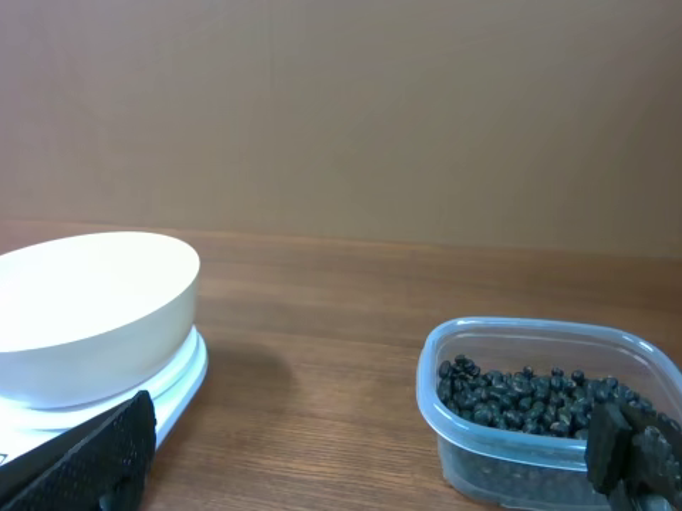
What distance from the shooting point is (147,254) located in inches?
16.05

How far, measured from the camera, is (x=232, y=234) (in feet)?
2.19

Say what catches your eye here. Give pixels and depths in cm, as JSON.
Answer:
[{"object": "empty white bowl", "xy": [64, 315], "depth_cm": 39.5}]

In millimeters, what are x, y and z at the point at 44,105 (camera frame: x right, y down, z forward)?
(-402, -205, 658)

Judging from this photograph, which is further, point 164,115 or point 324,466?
point 164,115

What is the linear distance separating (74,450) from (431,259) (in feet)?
1.75

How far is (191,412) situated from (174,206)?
0.40 m

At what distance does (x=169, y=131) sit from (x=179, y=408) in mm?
418

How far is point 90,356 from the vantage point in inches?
11.09

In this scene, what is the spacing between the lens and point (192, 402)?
368mm

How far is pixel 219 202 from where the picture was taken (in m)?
0.67

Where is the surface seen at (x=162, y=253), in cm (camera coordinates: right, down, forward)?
(-14.9, -0.2, 40.1)

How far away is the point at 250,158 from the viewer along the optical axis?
0.63 meters

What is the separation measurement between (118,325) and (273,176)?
0.38 metres

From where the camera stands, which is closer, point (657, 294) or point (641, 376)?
point (641, 376)

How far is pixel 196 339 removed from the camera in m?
0.38

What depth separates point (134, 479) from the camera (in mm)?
91
